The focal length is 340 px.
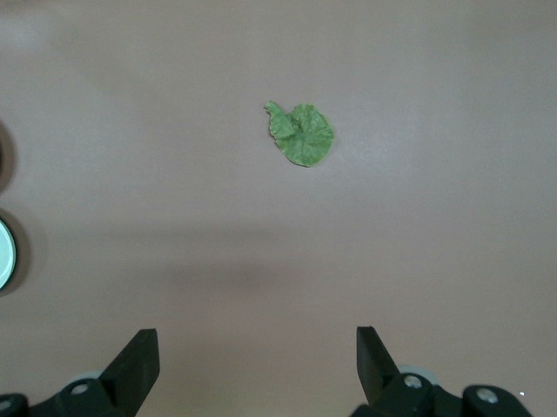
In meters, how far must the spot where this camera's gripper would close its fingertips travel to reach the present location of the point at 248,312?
0.53

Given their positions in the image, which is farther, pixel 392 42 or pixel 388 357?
pixel 392 42

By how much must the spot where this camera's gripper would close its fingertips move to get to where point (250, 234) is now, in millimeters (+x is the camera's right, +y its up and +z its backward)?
(-48, 11, -493)

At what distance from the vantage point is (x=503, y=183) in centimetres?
62.3

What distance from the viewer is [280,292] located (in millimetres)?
662

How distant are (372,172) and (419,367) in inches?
15.67

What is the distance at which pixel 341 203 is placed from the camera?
0.64m

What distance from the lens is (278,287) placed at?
2.171ft

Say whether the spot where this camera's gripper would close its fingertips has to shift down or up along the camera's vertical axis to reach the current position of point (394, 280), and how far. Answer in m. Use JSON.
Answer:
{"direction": "down", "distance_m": 0.076}

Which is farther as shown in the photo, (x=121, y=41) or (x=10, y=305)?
(x=10, y=305)

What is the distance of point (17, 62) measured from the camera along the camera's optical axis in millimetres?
652

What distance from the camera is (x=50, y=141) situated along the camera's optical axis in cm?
66.3

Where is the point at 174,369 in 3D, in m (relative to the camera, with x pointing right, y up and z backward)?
(-0.218, -0.329, -0.687)

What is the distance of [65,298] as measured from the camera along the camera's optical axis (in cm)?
69.0

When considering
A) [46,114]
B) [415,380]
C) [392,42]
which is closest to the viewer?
[415,380]

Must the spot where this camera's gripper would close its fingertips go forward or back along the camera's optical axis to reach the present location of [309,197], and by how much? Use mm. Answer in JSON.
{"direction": "forward", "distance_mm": 480}

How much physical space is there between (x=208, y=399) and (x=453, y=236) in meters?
0.59

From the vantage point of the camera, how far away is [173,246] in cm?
66.7

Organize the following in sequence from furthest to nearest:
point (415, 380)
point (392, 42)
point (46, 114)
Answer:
point (46, 114) > point (392, 42) > point (415, 380)

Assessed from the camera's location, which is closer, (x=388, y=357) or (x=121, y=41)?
(x=388, y=357)

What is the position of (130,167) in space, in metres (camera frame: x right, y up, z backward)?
(-0.296, 0.084, -0.659)

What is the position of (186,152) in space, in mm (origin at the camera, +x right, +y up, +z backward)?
(-182, 111, -650)

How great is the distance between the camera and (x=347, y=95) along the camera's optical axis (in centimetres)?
62.4

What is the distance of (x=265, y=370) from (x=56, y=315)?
45.0 cm

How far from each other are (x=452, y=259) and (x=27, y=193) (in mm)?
850

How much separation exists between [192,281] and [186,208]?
14.6 cm

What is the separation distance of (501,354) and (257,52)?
2.449 feet
